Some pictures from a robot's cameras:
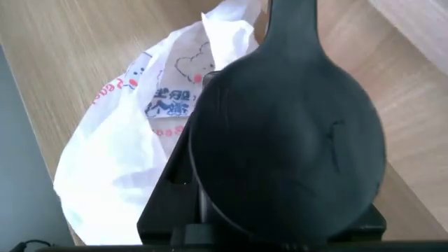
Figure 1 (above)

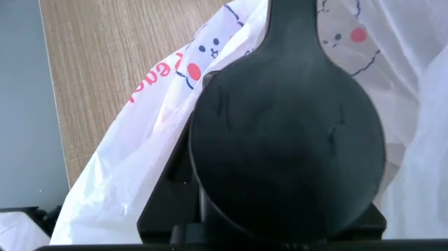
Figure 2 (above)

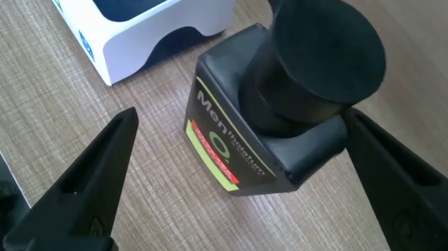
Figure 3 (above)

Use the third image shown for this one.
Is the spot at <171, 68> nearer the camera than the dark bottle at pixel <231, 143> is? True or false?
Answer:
False
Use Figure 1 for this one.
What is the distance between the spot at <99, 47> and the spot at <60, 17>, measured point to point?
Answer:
~85mm
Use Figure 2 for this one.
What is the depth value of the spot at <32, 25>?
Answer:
Depth: 940mm.
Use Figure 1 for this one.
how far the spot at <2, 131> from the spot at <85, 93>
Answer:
Looks like 853mm.
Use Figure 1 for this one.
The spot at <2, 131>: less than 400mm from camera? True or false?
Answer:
False
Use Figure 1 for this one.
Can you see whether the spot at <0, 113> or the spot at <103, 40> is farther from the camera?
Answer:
That would be the spot at <0, 113>.
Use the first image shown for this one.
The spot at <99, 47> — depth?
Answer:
349mm, roughly.
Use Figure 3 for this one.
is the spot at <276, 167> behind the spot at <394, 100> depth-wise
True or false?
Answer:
False
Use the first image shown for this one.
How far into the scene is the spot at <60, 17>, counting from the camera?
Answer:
About 358mm.
